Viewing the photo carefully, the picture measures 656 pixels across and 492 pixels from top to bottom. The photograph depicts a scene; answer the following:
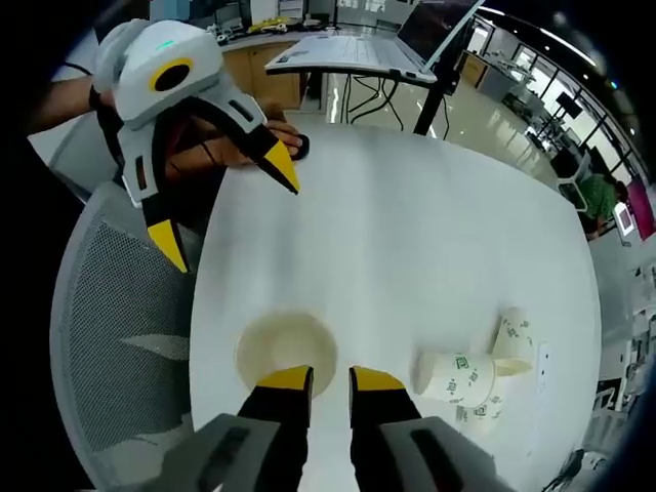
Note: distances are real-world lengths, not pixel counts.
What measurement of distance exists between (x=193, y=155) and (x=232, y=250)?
21.4cm

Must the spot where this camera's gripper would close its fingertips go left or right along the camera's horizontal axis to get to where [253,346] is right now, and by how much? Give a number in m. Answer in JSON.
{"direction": "left", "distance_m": 0.068}

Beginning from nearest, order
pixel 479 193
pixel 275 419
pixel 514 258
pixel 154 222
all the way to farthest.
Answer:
pixel 275 419 → pixel 154 222 → pixel 514 258 → pixel 479 193

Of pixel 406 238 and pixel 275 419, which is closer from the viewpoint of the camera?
pixel 275 419

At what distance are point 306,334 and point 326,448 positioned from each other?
0.574 feet

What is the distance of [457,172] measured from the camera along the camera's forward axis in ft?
1.142

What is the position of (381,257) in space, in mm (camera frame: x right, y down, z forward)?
(69, -8, 277)

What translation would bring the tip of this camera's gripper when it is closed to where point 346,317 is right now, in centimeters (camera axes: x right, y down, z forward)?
(1.0, 0.8, 12.2)

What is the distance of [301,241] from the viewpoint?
0.914 feet

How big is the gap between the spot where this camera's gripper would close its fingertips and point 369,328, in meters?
0.126

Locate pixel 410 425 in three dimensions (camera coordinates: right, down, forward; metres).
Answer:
(0.025, 0.050, 0.049)

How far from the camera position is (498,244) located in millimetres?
301

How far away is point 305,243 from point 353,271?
0.231 feet

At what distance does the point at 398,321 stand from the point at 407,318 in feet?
0.044

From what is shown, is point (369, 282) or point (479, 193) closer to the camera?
point (369, 282)

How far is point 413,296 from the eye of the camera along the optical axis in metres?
0.262

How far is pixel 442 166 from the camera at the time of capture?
0.349 metres

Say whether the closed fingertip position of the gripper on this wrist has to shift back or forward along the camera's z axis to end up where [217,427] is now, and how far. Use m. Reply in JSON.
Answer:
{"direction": "back", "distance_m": 0.083}

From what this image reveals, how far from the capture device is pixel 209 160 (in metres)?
0.307

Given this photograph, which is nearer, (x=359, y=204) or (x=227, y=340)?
(x=227, y=340)

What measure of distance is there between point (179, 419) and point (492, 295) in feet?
2.085

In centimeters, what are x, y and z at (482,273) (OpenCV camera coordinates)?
(24.2, 1.5, 28.0)

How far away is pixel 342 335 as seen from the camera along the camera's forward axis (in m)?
0.242

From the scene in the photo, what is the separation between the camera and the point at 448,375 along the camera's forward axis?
0.177 m

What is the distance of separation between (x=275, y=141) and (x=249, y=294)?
0.178m

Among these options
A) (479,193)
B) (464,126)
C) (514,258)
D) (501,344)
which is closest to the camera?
(501,344)

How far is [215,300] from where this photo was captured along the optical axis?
0.245m
